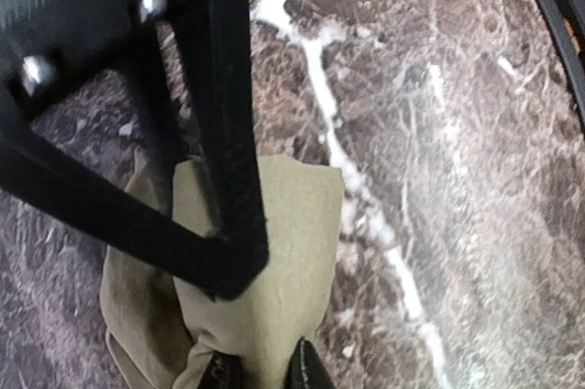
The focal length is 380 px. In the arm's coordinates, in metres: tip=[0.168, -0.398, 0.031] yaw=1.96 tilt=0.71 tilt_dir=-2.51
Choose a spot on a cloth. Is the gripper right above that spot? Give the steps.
Cloth: pixel (257, 328)
Where the gripper would land: (278, 342)
Offset right in the image ≈ 0.001 m
Offset up in the image ≈ 0.011 m
Image right, in the arm's axes = (cos(yaw), sin(yaw)) = (cos(1.96), sin(1.96)) = (-0.379, 0.925)
Image up, in the arm's axes = (-sin(yaw), cos(yaw)) = (-0.925, -0.379)
Move = offset right * image right + offset up * image up = 0.001 * (-0.379, 0.925) + 0.011 * (-0.925, -0.379) = (-0.011, -0.003) m
New position = tip + move = (0.168, -0.398) + (-0.011, -0.003) = (0.157, -0.401) m
Length of the move = sqrt((-0.011)^2 + (-0.003)^2) = 0.011 m
Lined up (within 0.02 m)? 0.011 < 0.02, so yes
